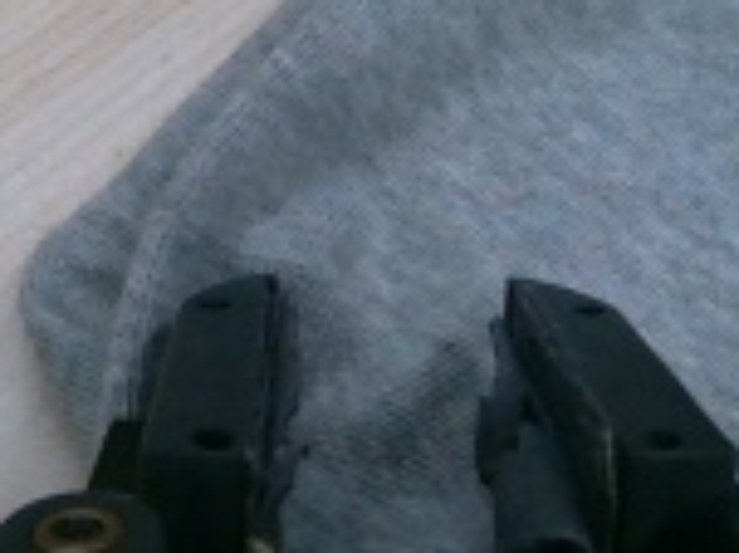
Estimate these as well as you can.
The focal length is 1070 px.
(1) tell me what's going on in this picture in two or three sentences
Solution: two black gripper jaws reach in from the bottom of the frame, spread apart over a piece of grey-blue cloth. the cloth has a seam or folded edge along its left side and lies on a pale, light-coloured surface that looks like wood. the photo is fairly blurry.
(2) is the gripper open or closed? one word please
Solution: open
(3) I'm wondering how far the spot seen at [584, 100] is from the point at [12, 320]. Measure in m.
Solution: It comes to 0.072 m.
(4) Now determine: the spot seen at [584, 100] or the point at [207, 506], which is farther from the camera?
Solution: The spot seen at [584, 100] is deeper.
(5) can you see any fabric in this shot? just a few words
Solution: yes, there's some fabric
